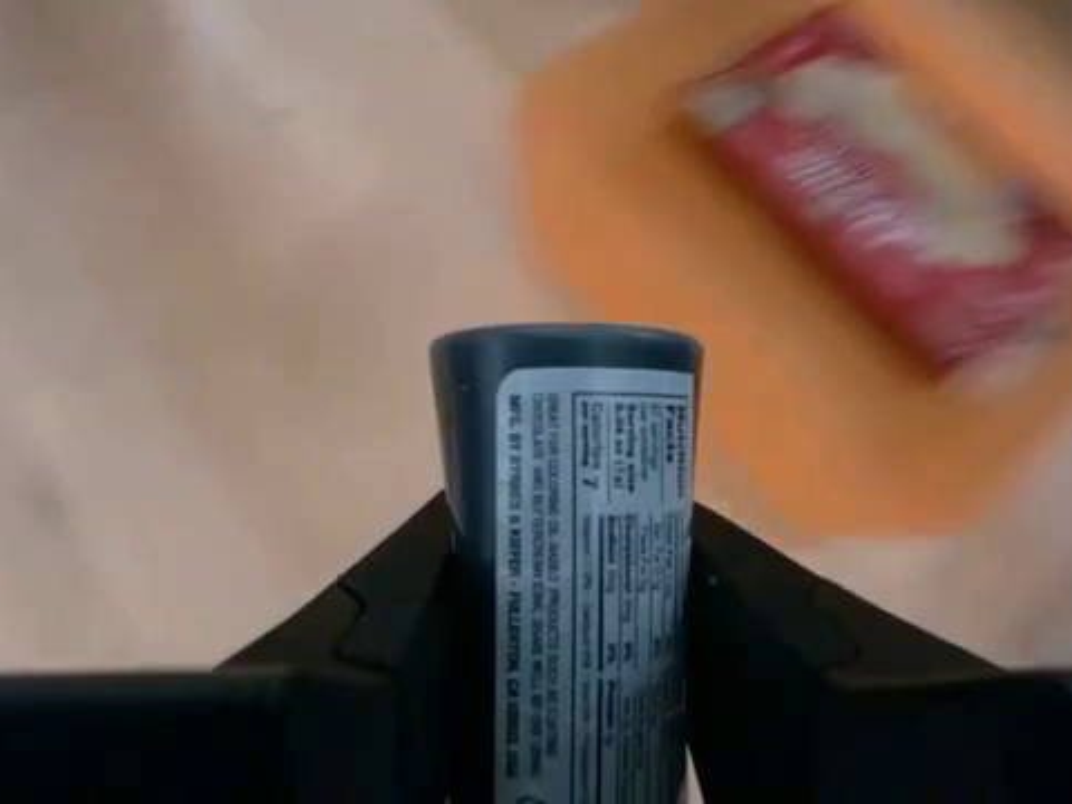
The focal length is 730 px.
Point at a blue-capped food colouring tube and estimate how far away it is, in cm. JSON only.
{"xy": [566, 561], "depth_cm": 7.5}
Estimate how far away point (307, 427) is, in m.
0.254
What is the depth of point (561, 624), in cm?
7.5
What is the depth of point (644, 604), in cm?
7.7
